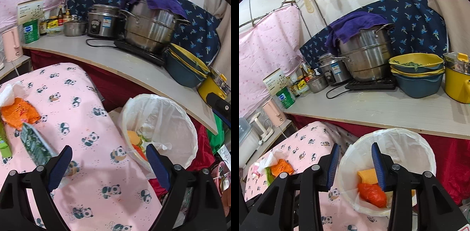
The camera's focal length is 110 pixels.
[request] Report the depth value at the silvery green packet located at <35, 144>. Answer in mm. Reply in plain English.
[reply] It's about 146 millimetres away.
[request] What's the 3D distance the white liner located at <161, 110> to the spot at <37, 80>? Answer in mm. Reply in plain English.
[reply] They're about 458 millimetres apart.
[request] Could you figure out which of the orange wrapper located at <19, 114> and the spot at <26, 85> is farther away? Reply in plain English.
[reply] The spot at <26, 85> is the farther one.
